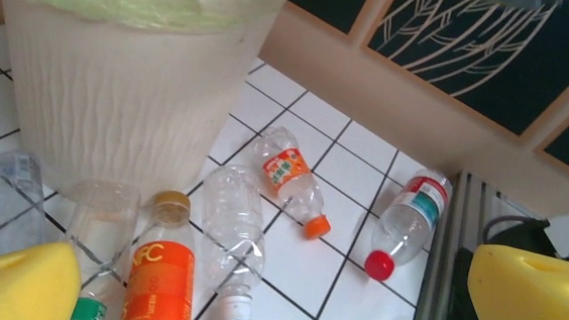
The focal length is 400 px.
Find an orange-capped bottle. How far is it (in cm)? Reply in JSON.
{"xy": [156, 310], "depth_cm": 31.5}
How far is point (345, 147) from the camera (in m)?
0.67
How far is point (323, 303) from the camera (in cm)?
44.0
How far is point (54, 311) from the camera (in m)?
0.08
